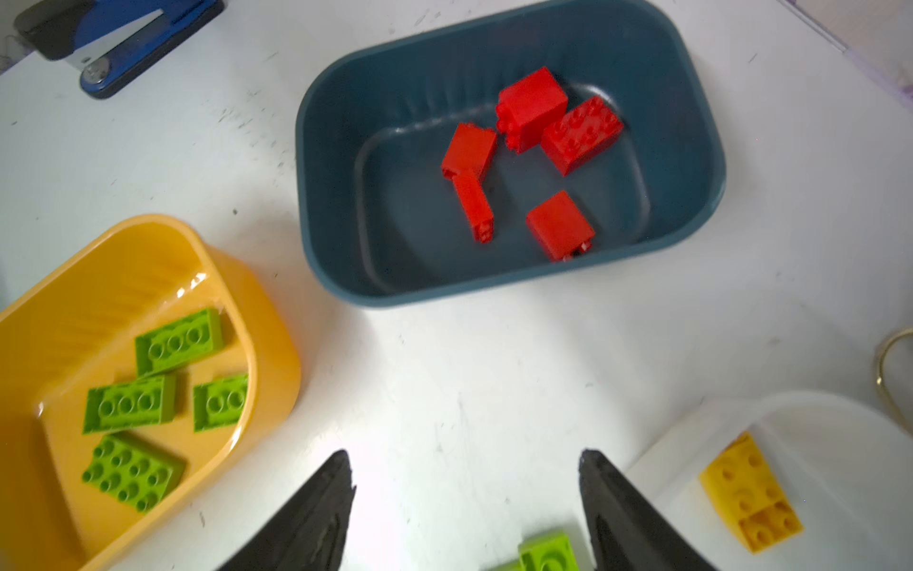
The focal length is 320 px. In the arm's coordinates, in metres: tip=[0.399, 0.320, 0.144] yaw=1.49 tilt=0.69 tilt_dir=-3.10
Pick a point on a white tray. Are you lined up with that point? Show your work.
White tray: pixel (840, 436)
Spot straight below the gripper: (478, 403)
Gap right in the picture: about 0.191 m
Gap up in the picture: about -0.011 m
Picture right, in the arm's axes = (cos(yaw), sin(yaw)) = (cos(1.49), sin(1.49)) = (0.081, 0.997)
Picture up, in the arm's axes = (-sin(yaw), cos(yaw)) = (-0.997, 0.081)
Move = gap right * picture right + gap up * picture up = 0.191 * (0.081, 0.997) + (-0.011) * (-0.997, 0.081) = (0.026, 0.190) m
Target = tip + move = (0.399, 0.320) + (0.026, 0.190) = (0.425, 0.510) m
Distance to move = sqrt(0.026^2 + 0.190^2) = 0.192 m
Lined up (within 0.02 m)? 0.192 >= 0.02, so no
